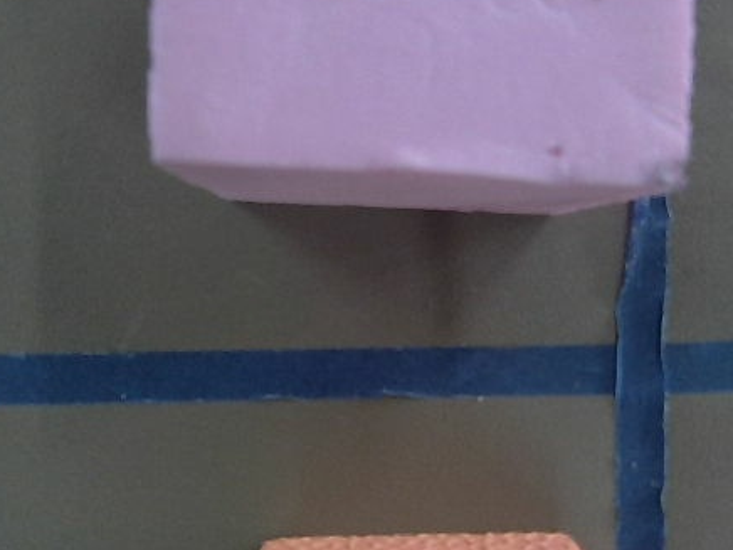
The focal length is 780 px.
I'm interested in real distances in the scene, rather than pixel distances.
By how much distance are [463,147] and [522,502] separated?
8.7 cm

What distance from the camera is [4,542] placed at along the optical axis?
14.9 cm

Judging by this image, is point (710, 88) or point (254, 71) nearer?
point (254, 71)

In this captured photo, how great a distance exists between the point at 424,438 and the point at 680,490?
5.1 centimetres

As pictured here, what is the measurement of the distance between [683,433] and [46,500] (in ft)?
0.409

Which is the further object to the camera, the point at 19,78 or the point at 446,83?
the point at 19,78

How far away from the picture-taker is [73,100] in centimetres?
14.7

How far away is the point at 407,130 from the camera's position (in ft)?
0.294

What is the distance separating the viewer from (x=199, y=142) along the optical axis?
0.291 ft

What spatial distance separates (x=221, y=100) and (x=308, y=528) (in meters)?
0.093

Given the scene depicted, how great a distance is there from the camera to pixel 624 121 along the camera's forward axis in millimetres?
91

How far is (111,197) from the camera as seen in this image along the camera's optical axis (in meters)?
0.148

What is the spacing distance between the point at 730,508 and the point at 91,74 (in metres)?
0.149

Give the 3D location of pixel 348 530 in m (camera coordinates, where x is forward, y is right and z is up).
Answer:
(0.151, -0.003, -0.050)

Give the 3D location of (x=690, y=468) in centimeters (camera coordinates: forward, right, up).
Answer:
(15.3, 6.3, -3.8)

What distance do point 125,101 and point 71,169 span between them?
16 mm

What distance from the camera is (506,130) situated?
0.090 metres

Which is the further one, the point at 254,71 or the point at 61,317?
the point at 61,317

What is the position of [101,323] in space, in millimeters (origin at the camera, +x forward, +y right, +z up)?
(148, -51, -9)

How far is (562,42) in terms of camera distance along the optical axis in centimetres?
9.0

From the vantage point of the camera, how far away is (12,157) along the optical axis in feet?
0.483
